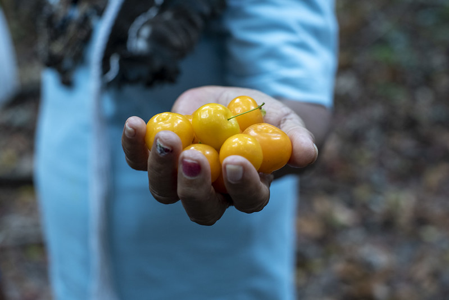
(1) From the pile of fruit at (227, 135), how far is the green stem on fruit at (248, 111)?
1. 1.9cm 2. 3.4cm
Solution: 1
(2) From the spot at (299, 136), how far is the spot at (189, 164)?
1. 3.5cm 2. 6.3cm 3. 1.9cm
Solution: 2
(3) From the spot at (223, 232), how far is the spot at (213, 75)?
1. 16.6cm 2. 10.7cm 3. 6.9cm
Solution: 2
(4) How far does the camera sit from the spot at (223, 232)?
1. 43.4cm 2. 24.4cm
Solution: 1
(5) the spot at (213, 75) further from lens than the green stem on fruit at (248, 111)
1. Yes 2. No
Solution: 1
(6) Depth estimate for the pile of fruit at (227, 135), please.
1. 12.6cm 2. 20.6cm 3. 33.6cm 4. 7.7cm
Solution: 3
